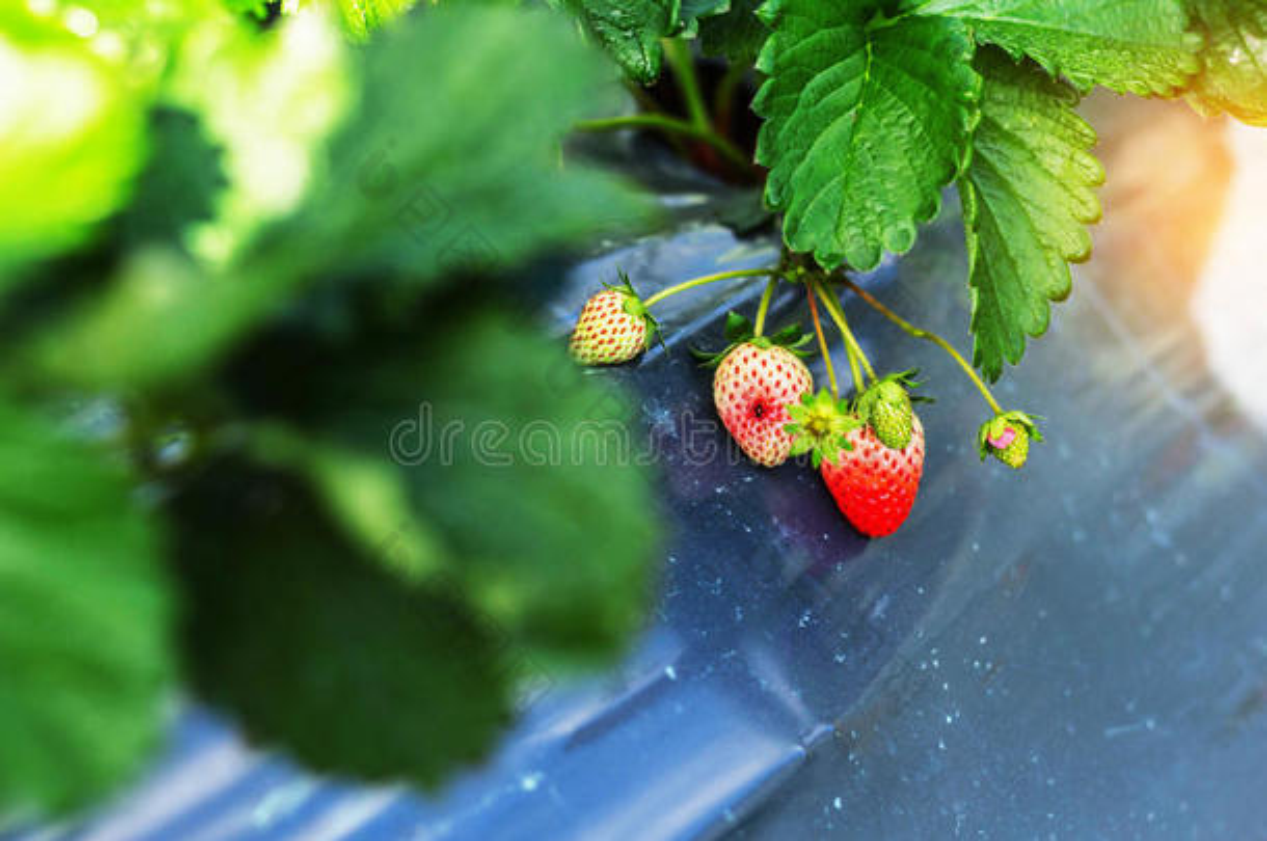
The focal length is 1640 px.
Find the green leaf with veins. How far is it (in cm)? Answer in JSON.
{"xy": [327, 636], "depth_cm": 23.2}
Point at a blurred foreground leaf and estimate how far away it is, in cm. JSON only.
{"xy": [487, 474], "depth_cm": 22.6}
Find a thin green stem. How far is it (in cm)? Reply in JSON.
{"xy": [671, 129], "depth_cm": 47.2}
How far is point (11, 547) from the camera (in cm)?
21.7
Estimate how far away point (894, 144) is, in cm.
36.6
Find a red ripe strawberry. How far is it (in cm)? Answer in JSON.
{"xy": [877, 480], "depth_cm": 38.4}
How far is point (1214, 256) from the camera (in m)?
0.522
